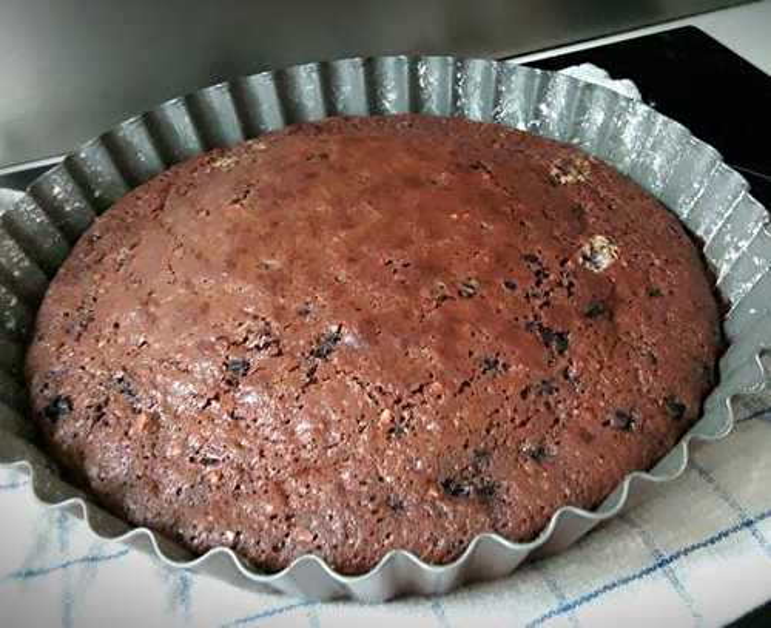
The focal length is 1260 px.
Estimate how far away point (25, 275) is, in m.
0.518
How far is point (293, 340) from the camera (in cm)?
44.3
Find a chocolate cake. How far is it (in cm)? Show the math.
Position in the image: (372, 344)
Edges: (33, 375), (717, 314)
Span in the image = sqrt((717 - 33)^2 + (375 - 314)^2) = 687 px
True span: about 24.5 cm
Distance = focal length * true span / span in the image = 1260 * 24.5 / 687 = 44.9 cm
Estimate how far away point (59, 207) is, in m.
0.538
